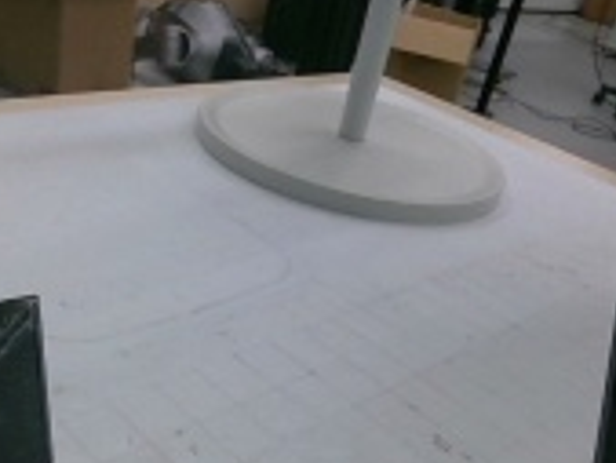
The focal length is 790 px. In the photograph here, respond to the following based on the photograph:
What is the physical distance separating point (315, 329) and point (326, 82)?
1.357 ft

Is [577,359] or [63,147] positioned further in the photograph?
[63,147]

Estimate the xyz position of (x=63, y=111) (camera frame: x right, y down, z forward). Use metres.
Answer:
(-0.157, -0.077, 0.507)

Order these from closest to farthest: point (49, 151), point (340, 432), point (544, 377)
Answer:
point (340, 432), point (544, 377), point (49, 151)

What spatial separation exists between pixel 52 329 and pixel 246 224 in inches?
5.62

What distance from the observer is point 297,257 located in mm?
396

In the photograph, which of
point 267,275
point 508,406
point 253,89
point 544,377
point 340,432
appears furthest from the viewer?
point 253,89

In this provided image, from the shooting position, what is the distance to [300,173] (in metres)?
0.47

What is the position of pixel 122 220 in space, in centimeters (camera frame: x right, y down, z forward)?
(-9.3, -0.5, 39.0)

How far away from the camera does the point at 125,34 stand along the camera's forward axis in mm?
2425

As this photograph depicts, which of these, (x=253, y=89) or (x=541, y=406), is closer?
(x=541, y=406)

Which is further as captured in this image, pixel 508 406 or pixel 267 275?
pixel 267 275

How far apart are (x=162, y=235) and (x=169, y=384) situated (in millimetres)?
117

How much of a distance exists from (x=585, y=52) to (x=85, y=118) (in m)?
4.24

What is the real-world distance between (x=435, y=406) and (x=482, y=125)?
0.42 m

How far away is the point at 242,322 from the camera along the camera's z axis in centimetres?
33.0

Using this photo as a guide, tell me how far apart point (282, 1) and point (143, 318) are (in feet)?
10.23

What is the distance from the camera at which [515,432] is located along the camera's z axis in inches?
11.91

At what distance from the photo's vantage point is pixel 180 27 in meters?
2.62

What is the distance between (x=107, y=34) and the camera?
2377 millimetres

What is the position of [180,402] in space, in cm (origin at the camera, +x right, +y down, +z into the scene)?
(-4.5, 6.1, 27.3)

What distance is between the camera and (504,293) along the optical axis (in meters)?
0.41

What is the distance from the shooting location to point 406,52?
8.425 ft
